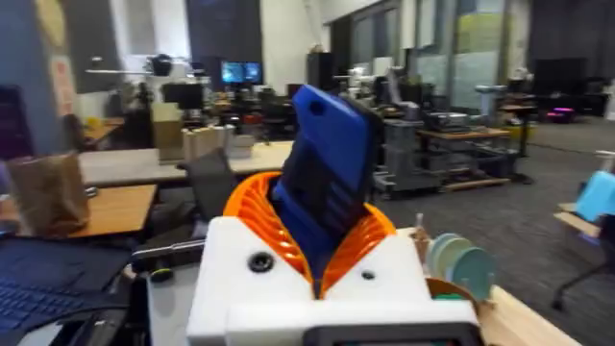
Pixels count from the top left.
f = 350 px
pixel (457, 95) vs pixel (57, 94) nearer camera	Pixel (57, 94).
depth offset pixel (466, 224) relative to pixel (139, 232)	2.1 m.
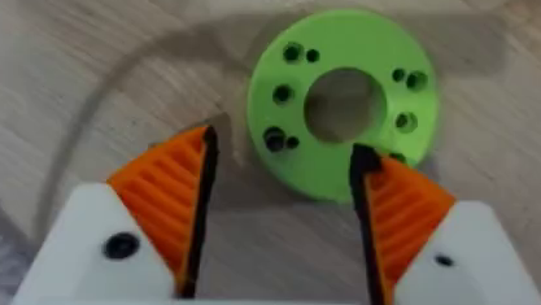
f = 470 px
pixel (404, 273) vs pixel (324, 103) nearer camera	Pixel (404, 273).
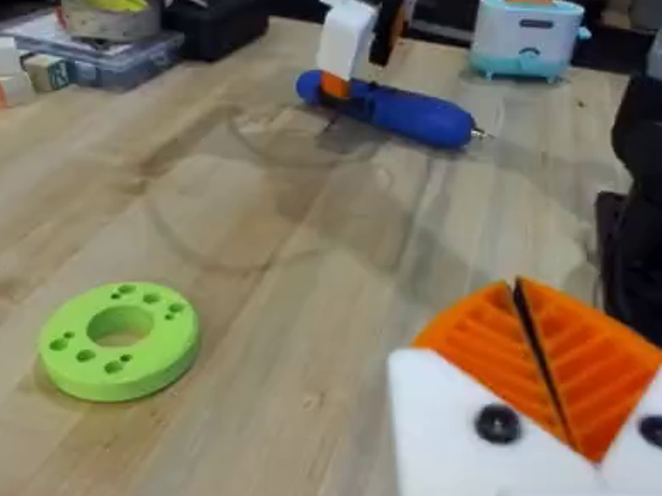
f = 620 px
pixel (72, 256) vs pixel (176, 326) nearer camera	Pixel (176, 326).
